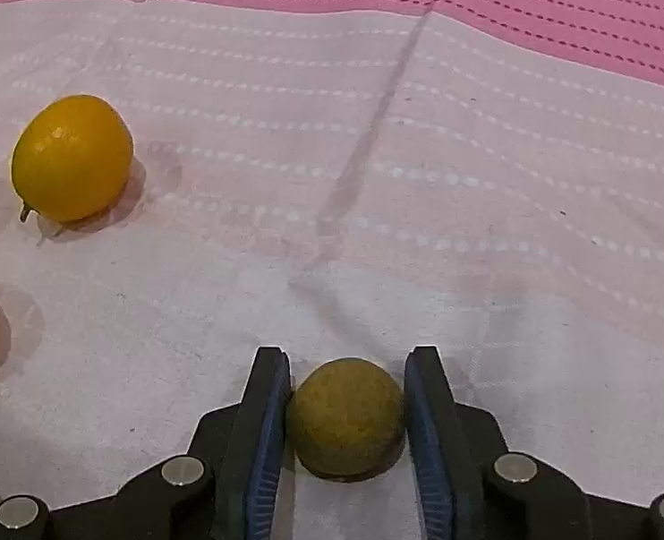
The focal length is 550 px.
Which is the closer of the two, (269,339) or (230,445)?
(230,445)

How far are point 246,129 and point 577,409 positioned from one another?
133 mm

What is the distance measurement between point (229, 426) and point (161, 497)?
0.022 m

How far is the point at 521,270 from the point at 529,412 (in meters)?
0.040

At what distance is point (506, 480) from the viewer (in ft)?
0.250

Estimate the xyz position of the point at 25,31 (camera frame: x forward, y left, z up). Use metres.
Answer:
(0.240, 0.164, 0.123)

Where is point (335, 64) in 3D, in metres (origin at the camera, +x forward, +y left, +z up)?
(0.198, -0.001, 0.077)

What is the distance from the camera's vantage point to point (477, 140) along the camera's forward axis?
0.170 m

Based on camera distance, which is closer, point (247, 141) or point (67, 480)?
point (67, 480)

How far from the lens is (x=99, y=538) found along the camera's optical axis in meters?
0.068

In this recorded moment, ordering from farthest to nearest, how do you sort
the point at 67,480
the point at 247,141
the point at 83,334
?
the point at 247,141 → the point at 83,334 → the point at 67,480

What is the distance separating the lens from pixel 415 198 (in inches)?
6.15

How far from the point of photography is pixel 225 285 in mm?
145

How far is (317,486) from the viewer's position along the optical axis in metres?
0.113

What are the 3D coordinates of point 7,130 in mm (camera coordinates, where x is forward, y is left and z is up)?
(192, 133, 54)

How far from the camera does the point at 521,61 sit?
0.645ft

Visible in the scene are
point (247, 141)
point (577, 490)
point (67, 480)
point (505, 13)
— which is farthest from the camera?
point (505, 13)

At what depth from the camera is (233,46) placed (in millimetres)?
212

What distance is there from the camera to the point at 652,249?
14.4cm

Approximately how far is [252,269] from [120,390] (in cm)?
4.8

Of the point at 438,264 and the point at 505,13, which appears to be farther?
the point at 505,13

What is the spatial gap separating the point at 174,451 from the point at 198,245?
5.9 cm

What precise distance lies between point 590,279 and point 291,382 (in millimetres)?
84
